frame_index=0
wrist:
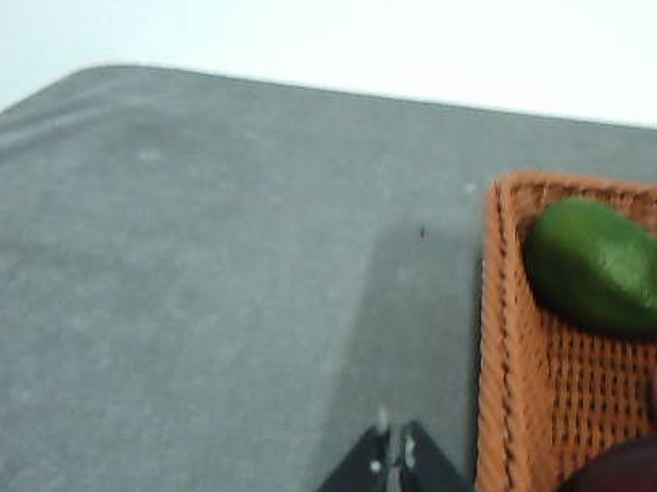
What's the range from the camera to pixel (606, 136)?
66.2 centimetres
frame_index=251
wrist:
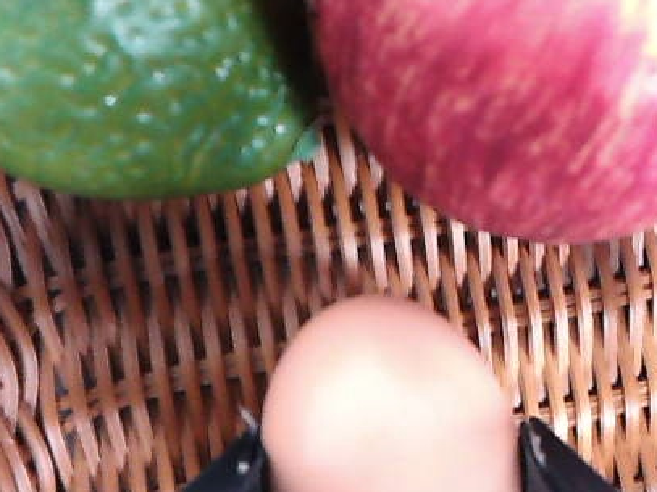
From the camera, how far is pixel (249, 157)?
10.8 centimetres
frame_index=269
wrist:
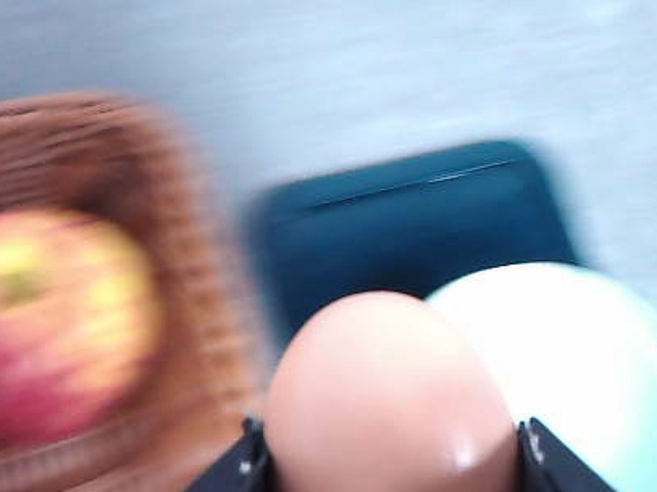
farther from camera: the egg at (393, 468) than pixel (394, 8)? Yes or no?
no
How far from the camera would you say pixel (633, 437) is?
30.0 centimetres
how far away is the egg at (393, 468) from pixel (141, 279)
17.7 centimetres
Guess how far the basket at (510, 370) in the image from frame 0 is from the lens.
24.6 centimetres
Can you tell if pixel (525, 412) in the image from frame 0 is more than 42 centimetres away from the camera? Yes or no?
no
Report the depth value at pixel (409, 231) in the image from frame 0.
47.6 centimetres
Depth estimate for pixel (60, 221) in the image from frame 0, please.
46.4 centimetres
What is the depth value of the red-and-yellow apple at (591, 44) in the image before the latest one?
6.6 centimetres
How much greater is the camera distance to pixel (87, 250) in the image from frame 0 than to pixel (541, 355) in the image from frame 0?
10.0 centimetres
